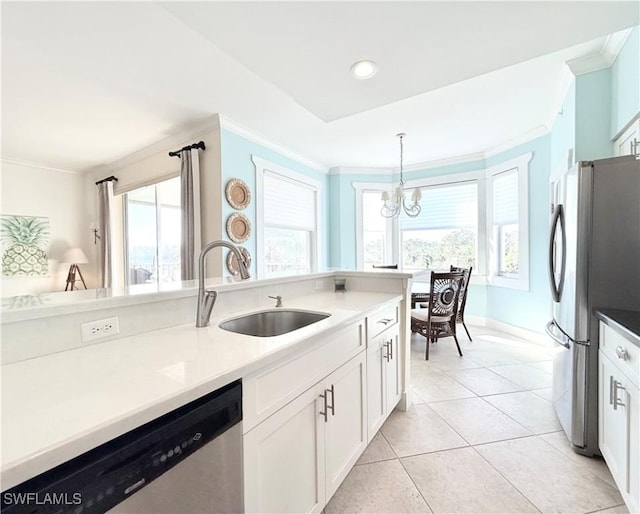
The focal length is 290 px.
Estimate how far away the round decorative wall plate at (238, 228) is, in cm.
345.9
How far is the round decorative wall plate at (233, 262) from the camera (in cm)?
333.2
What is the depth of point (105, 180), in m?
4.734
